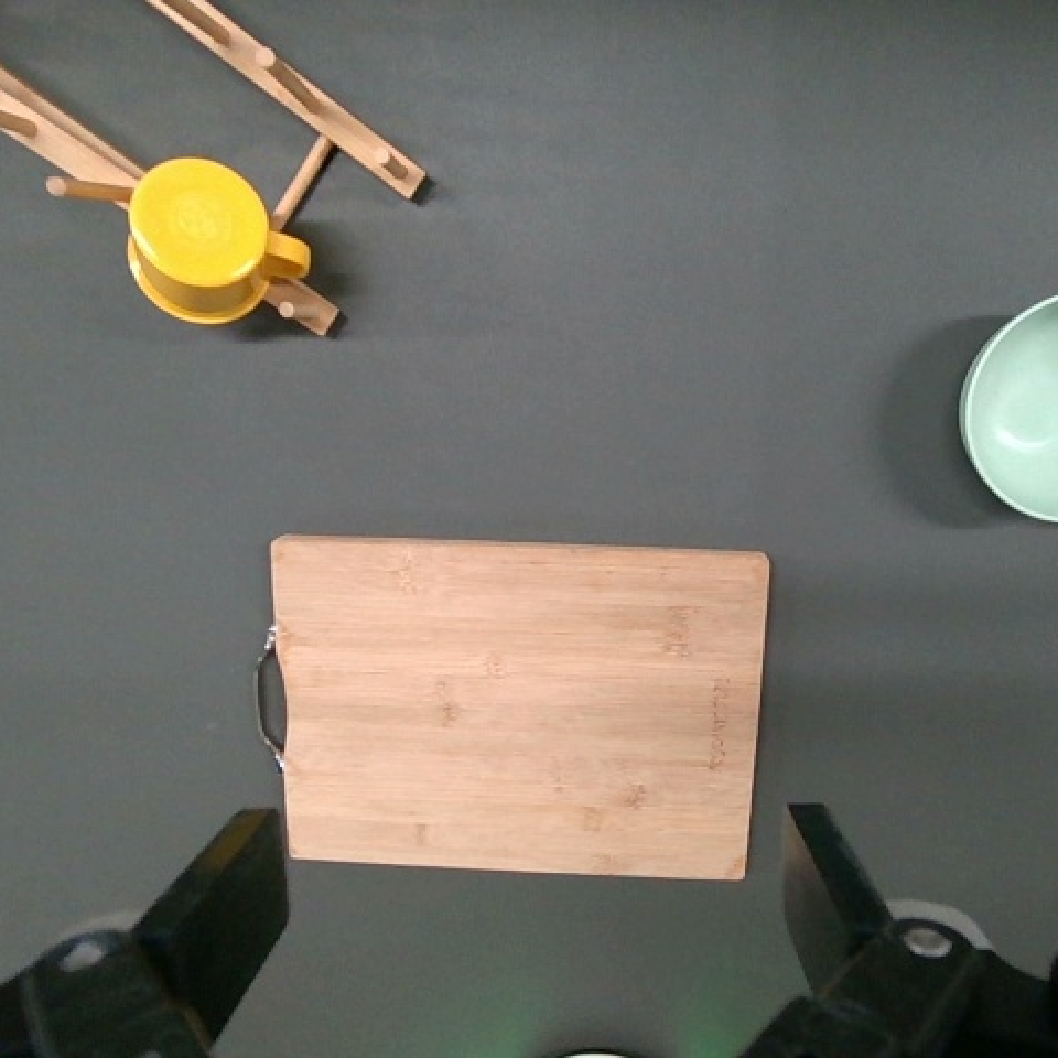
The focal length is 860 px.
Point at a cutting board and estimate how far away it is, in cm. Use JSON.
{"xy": [508, 706], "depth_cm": 58.4}
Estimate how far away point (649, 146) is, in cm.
52.0
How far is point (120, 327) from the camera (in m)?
0.553
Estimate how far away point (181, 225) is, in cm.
43.6
